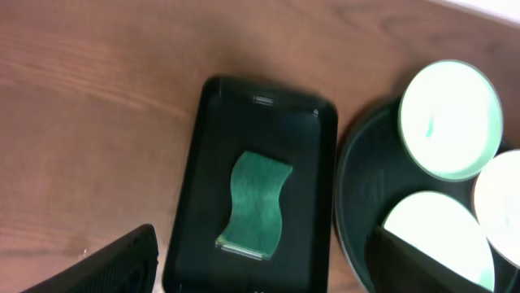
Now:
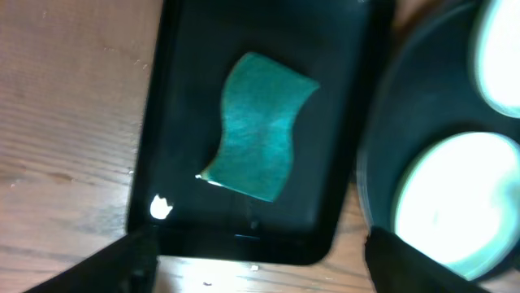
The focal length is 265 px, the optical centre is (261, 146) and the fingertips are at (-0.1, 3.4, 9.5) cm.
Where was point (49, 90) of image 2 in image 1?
[116, 186]
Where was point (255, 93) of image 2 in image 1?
[251, 177]
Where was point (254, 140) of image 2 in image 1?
[253, 209]
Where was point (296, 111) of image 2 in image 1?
[280, 186]
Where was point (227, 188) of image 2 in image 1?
[236, 249]
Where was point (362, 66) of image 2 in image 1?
[322, 153]
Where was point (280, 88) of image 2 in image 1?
[268, 172]
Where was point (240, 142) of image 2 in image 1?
[243, 212]
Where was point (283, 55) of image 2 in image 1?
[268, 152]
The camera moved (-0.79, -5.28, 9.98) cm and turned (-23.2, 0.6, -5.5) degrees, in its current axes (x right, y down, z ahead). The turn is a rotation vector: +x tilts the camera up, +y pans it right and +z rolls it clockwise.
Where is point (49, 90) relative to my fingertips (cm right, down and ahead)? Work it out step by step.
Same point in image 1: (116, 186)
Lens distortion: small
Corrected for the turn = (116, 186) rotated by (23.2, -0.6, 5.5) degrees = (110, 62)
Shift in x = 110 − 49 = 61 px
Pixels from centre = 110 − 261 = -151 px
Depth = (focal length × move right − pixels from centre × move ahead) ÷ shift = (265 × (-0.79) − (-151) × 9.98) ÷ 61 = (-209.35 − (-1506.98)) ÷ 61 = 1297.63 ÷ 61 = 21.3 cm
Right of the camera ≈ -17.4 cm
Down from the camera ≈ -4.6 cm
From the fingertips = (right, down, depth) − fingertips = (-17.4, -4.6, 21.3) − (-0.1, 3.4, 9.5) = (-17.3, -8.0, 11.8) cm
Between the fingers? no
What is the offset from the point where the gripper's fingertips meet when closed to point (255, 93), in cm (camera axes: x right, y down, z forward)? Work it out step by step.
Same point in image 1: (251, 177)
Lens distortion: small
Corrected for the turn = (251, 177) rotated by (23.2, -0.6, 5.5) degrees = (250, 66)
Shift in y = 66 − 93 = -27 px
Pixels from centre = 66 − 146 = -80 px
Depth = (focal length × move down − pixels from centre × move ahead) ÷ shift = (265 × (-5.28) − (-80) × 9.98) ÷ (-27) = (-1399.2 − (-798.4)) ÷ (-27) = -600.8 ÷ (-27) = 22.3 cm
Right of the camera = (x − centre x) × depth ÷ focal length = (255 − 261) × 22.3 ÷ 265 = -0.5 cm
Down from the camera = (y − centre y) × depth ÷ focal length = (93 − 146) × 22.3 ÷ 265 = -4.5 cm
From the fingertips = (right, down, depth) − fingertips = (-0.5, -4.5, 22.3) − (-0.1, 3.4, 9.5) = (-0.4, -7.9, 12.8) cm
Between the fingers? no
